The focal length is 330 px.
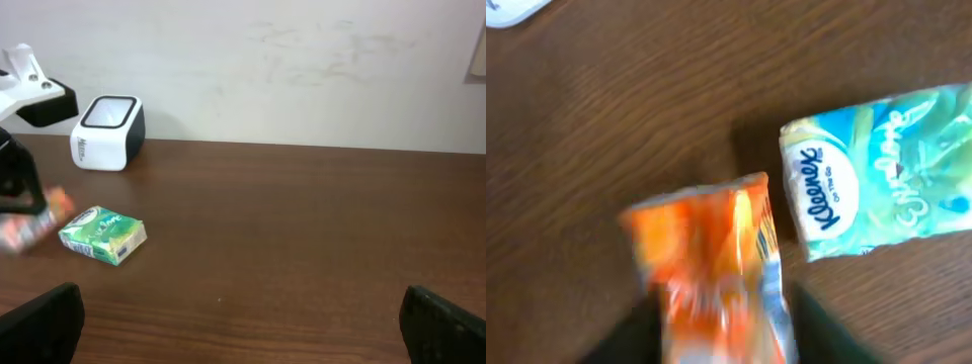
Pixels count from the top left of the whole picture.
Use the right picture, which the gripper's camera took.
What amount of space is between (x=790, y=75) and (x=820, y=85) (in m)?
0.015

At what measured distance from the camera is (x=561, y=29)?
185mm

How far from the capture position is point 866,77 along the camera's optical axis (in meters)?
0.151

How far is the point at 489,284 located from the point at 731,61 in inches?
7.19

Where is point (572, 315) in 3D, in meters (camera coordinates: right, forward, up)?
(-0.083, 0.174, -0.071)

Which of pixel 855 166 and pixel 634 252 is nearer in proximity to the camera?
pixel 855 166

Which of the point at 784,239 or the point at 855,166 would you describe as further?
the point at 784,239

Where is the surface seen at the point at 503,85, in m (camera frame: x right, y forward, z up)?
(-0.132, 0.191, 0.056)

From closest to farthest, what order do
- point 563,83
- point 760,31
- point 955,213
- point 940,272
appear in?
1. point 955,213
2. point 940,272
3. point 760,31
4. point 563,83

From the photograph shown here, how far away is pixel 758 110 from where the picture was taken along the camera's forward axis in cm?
16.0

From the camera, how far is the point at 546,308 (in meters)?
0.177

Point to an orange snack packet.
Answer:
[713,273]

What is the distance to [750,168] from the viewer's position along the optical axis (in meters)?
0.159

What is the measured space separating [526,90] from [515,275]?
0.105 m

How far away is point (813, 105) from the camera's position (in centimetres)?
15.5

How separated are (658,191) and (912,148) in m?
0.115

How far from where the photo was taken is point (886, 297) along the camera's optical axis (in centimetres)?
14.4

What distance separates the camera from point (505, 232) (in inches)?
7.28

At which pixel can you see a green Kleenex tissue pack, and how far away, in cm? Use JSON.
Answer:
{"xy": [899, 173], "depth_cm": 12.0}
